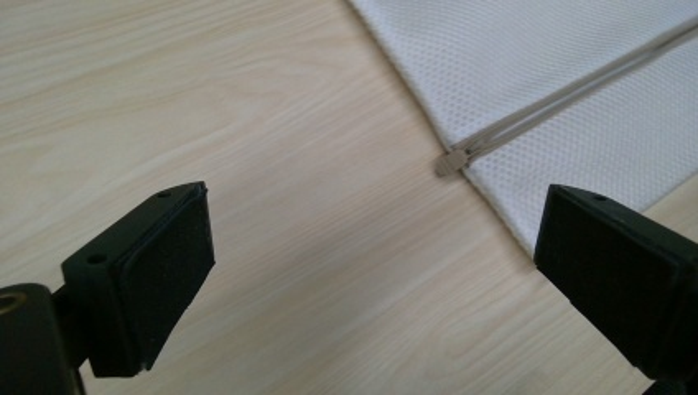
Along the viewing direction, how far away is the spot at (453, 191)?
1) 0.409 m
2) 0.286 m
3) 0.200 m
3
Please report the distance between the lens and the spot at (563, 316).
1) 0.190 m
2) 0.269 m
1
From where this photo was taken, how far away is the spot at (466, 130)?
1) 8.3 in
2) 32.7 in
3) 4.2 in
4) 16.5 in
1
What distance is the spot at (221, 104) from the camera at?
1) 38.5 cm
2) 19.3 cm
2
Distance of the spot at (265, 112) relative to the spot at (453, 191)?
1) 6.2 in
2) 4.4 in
2
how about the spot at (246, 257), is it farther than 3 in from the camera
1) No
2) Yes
2
